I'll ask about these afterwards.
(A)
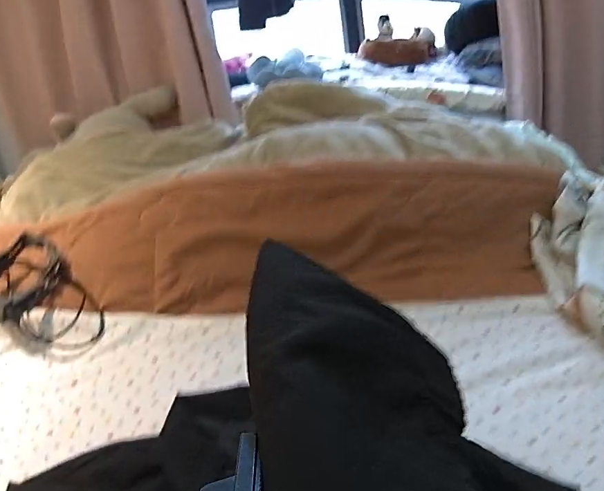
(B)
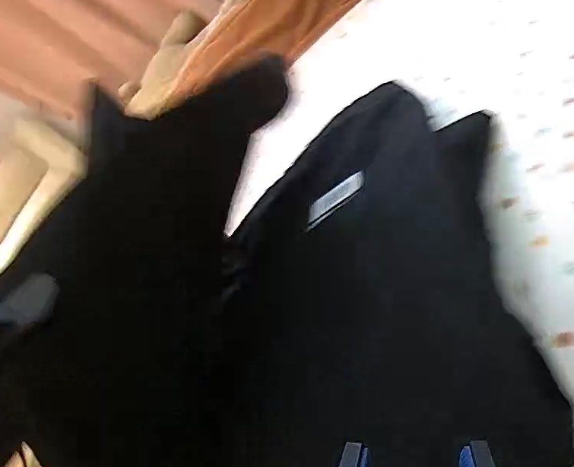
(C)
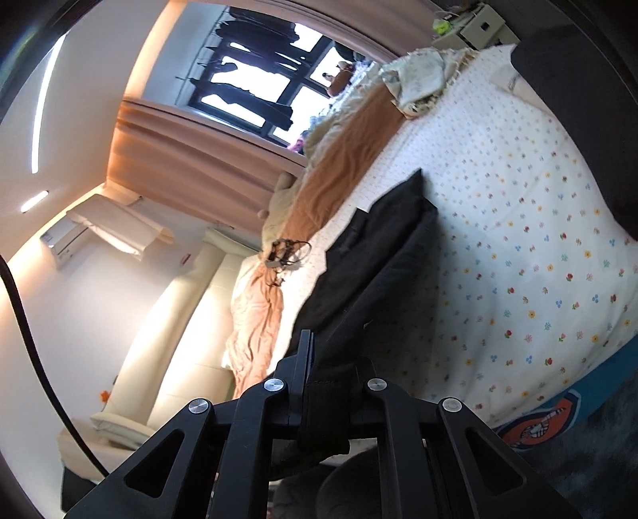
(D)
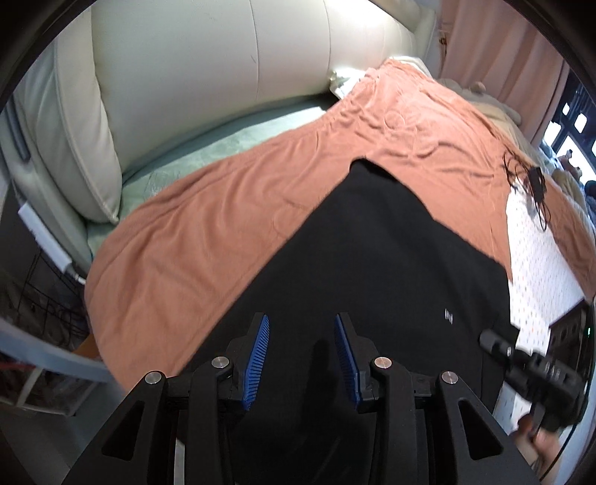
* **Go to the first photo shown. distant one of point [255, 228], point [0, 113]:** point [0, 113]
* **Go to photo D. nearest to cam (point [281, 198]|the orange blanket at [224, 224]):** the orange blanket at [224, 224]
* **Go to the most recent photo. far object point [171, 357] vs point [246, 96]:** point [246, 96]
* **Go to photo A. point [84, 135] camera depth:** 118 cm
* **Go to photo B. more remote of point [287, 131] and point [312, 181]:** point [287, 131]
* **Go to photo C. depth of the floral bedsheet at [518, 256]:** 20 cm
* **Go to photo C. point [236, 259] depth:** 198 cm
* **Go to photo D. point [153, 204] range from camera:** 22 cm
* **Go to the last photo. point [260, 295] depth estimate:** 18 cm
